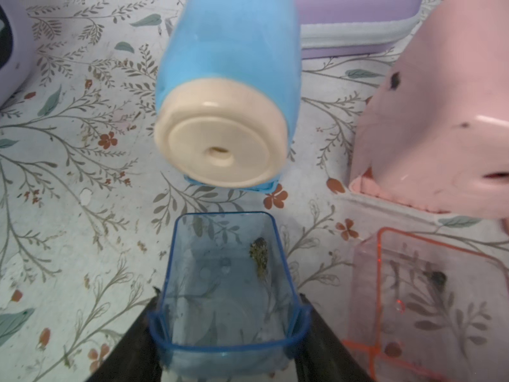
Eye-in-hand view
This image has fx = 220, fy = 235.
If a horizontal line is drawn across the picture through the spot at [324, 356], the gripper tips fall above it.
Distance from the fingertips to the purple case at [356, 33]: 19.6 cm.
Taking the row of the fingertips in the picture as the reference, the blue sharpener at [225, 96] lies above it.
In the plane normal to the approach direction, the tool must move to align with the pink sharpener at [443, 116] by 6.8 cm right and 7.6 cm up.
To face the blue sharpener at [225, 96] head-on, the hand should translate 0.2 cm left and 8.2 cm up.
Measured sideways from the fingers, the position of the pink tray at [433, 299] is 10.6 cm right.
